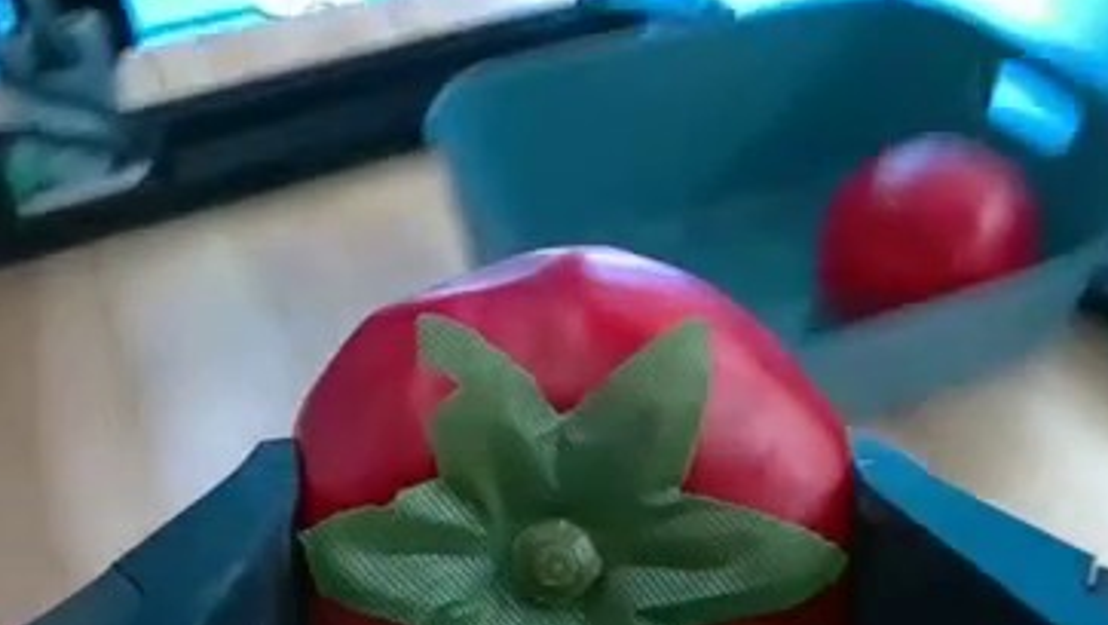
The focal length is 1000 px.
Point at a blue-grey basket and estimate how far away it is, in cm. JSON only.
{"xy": [665, 145], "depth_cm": 37.6}
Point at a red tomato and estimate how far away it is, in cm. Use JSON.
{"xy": [932, 219], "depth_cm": 30.1}
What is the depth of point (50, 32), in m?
0.485
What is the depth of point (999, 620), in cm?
7.5
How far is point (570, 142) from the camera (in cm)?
35.8
